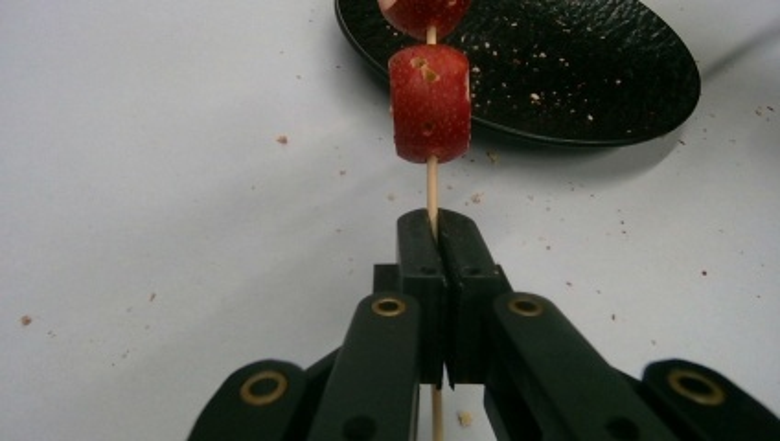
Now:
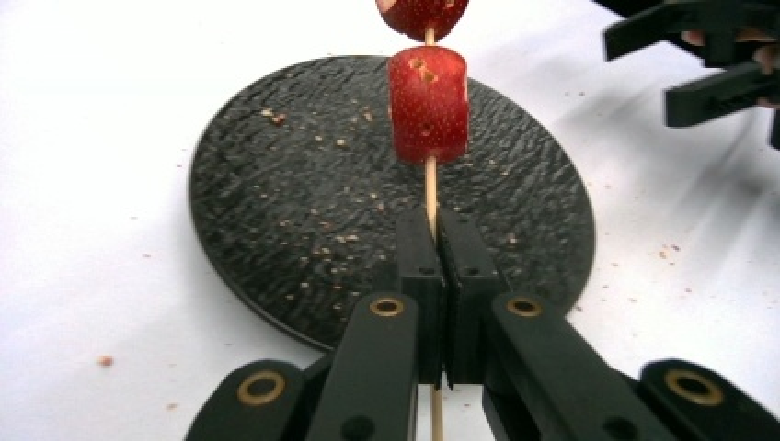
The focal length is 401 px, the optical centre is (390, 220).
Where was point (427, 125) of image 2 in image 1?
moved
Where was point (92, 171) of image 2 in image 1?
[239, 20]
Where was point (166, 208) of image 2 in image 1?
[306, 48]
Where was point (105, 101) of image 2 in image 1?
out of view
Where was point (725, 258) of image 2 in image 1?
out of view
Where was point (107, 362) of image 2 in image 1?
[283, 142]
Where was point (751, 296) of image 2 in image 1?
out of view
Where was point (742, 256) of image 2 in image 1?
out of view
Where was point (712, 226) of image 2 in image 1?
out of view
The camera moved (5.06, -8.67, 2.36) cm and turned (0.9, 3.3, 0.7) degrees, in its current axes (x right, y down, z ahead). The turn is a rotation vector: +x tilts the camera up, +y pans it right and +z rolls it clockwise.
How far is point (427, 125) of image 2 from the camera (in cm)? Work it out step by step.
Same point in image 1: it moved, so can't triangulate
Estimated depth ~ 11.3 cm
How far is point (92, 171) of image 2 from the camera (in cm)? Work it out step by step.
Same point in image 1: (239, 20)
Lens distortion: small
Without the rotation = (239, 20) rotated by (-0.9, -3.3, -0.7) degrees = (211, 25)
Parallax in y = 25 - 171 = -146 px
Pixels from centre = 25 - 220 = -195 px
Depth = (focal length * move down - pixels from centre * move ahead) / parallax = (401 * (-8.67) - (-195) * 2.36) / (-146) = (-3476.67 - (-460.2)) / (-146) = -3016.47 / (-146) = 20.7 cm
